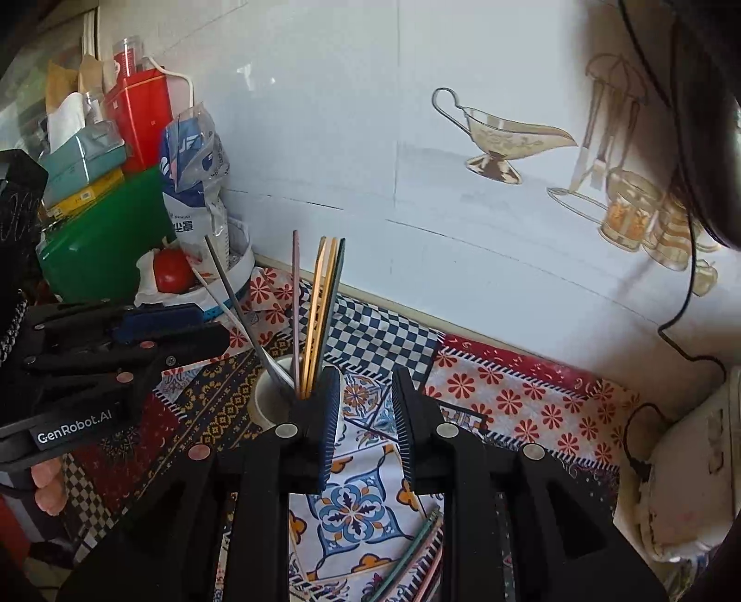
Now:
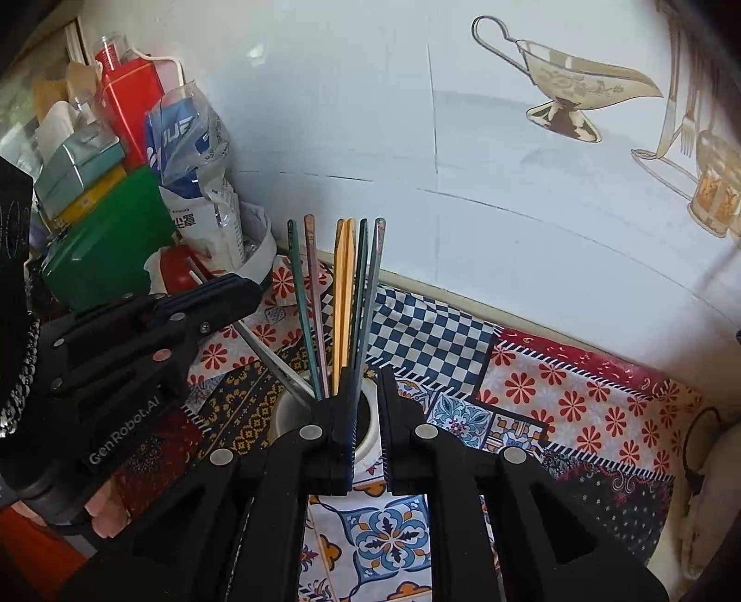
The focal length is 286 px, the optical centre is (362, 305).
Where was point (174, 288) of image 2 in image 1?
[163, 287]
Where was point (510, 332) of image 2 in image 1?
[451, 338]
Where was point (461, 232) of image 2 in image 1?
[411, 253]
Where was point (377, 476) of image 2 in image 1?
[337, 455]
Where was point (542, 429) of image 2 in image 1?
[481, 420]
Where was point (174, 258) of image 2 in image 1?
[166, 259]
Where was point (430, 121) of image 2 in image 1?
[393, 166]
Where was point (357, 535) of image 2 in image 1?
[321, 509]
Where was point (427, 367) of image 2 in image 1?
[380, 366]
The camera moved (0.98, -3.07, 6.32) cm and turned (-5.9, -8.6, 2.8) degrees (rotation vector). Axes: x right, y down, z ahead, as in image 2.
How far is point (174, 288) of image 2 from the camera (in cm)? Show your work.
In image 1: (163, 287)
Lens distortion: too large to triangulate
Depth ~ 31.9 cm
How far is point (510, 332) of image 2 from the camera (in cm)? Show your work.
In image 1: (451, 338)
Lens distortion: too large to triangulate
Depth ~ 29.2 cm
